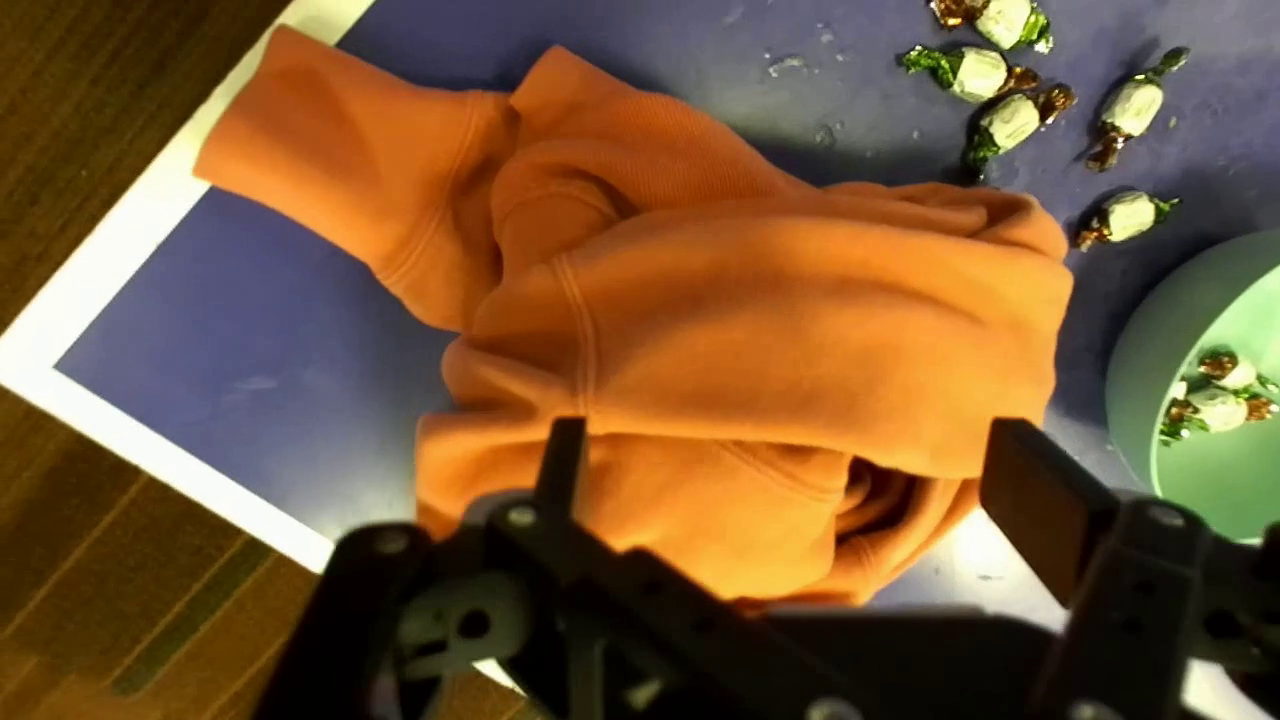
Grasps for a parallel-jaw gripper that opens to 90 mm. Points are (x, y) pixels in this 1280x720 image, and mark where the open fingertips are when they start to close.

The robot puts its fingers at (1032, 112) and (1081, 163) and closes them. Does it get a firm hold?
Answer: No

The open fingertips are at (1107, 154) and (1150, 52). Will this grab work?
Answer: No

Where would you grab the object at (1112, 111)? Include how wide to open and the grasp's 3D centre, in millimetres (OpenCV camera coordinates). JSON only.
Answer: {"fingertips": [[1097, 87], [1156, 127]], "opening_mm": 41, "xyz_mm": [226, -120, 345]}

